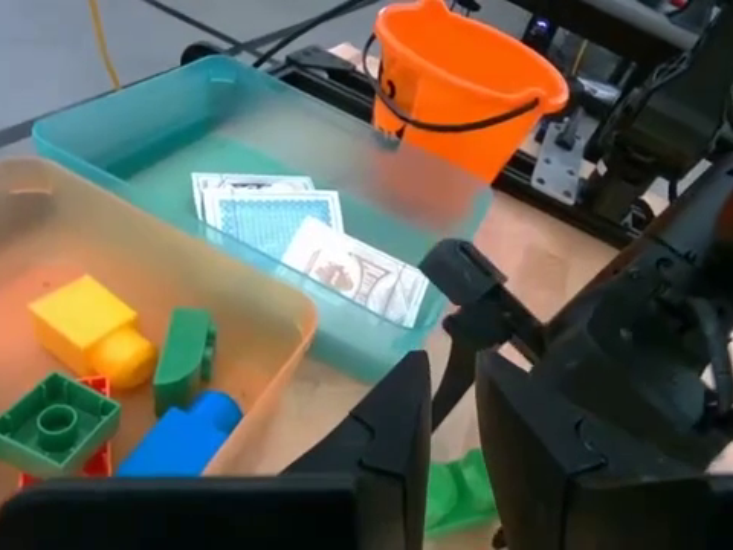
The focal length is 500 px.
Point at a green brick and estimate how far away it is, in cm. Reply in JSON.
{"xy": [45, 436], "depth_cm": 18.7}
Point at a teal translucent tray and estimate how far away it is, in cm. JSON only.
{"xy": [211, 116], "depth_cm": 41.9}
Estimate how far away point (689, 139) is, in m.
0.433
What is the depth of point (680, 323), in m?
0.185
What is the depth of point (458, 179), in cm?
39.5
